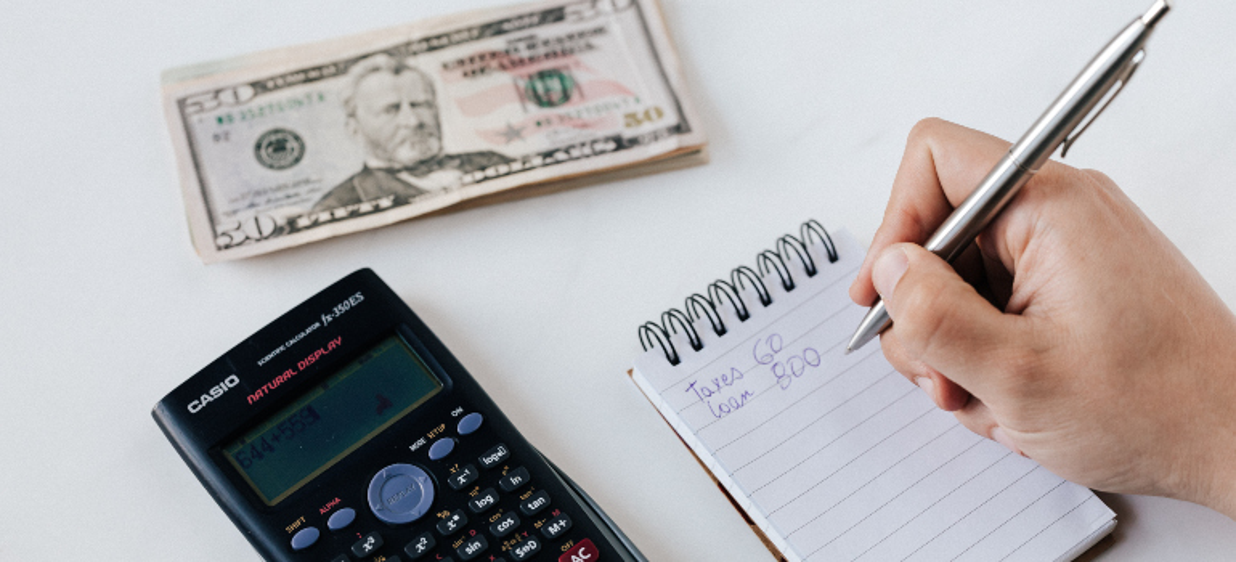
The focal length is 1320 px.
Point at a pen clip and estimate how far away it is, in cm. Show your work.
Pixel: (1106, 103)
Opposite edges: (1060, 156), (1145, 50)
Span in pixels = √((1145 - 1060)² + (156 - 50)²) = 136 px
Physical span ≈ 3.4 cm
Distance = focal length · physical span / span in pixels = 1320 · 3.4 / 136 = 33.0 cm
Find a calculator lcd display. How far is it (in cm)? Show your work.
Pixel: (331, 419)
Opposite edges: (244, 477), (422, 362)
Span in pixels = √((422 - 244)² + (477 - 362)²) = 212 px
Physical span ≈ 6.4 cm
Distance = focal length · physical span / span in pixels = 1320 · 6.4 / 212 = 39.8 cm
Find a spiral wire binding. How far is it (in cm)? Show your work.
Pixel: (735, 289)
Opposite edges: (644, 349), (827, 235)
Span in pixels = √((827 - 644)² + (349 - 235)²) = 216 px
Physical span ≈ 7.0 cm
Distance = focal length · physical span / span in pixels = 1320 · 7.0 / 216 = 42.8 cm
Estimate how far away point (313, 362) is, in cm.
40.8
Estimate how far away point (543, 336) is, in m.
0.434
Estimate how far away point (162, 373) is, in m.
0.434
